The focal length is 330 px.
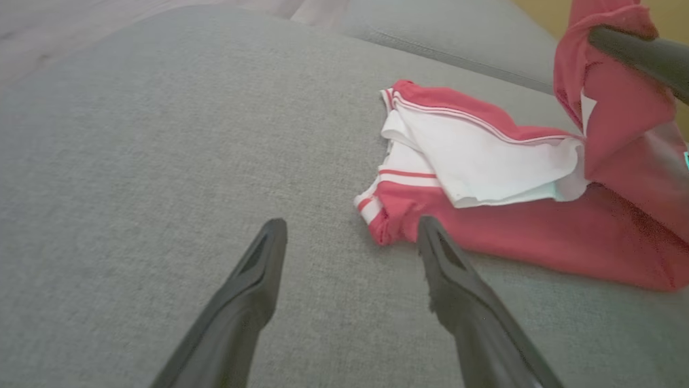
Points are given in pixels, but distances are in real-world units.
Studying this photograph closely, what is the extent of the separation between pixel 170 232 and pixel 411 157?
14.8 cm

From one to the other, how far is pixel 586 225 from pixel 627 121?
0.243 ft

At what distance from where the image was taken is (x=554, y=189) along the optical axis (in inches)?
8.05

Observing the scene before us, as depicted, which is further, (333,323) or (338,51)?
(338,51)

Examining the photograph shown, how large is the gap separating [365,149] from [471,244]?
0.326 ft

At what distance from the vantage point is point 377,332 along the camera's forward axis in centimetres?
16.0

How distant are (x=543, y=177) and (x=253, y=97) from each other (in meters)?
0.215

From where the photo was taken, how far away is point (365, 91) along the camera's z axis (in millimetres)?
304

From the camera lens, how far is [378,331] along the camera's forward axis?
0.528 ft

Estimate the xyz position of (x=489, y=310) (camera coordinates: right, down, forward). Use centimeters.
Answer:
(3.1, 2.5, 7.0)

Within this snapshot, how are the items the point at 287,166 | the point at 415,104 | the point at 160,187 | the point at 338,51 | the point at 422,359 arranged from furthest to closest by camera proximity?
1. the point at 338,51
2. the point at 415,104
3. the point at 287,166
4. the point at 160,187
5. the point at 422,359

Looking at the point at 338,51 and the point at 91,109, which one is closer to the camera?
the point at 91,109

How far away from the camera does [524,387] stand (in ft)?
0.184

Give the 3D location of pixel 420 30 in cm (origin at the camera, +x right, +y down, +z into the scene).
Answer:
(13.9, -29.9, 60.7)

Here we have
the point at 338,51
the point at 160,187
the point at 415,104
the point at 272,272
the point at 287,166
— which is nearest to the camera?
the point at 272,272

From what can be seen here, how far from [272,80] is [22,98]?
17.8 centimetres

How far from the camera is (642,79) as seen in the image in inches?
6.49

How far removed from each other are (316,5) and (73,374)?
189.5 cm

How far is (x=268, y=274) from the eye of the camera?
83mm

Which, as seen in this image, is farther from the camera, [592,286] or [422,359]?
[592,286]

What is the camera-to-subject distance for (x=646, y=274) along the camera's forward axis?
0.203 meters

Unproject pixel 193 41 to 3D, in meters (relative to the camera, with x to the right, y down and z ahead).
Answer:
(-0.145, -0.147, 0.320)

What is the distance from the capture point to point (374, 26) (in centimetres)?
61.2
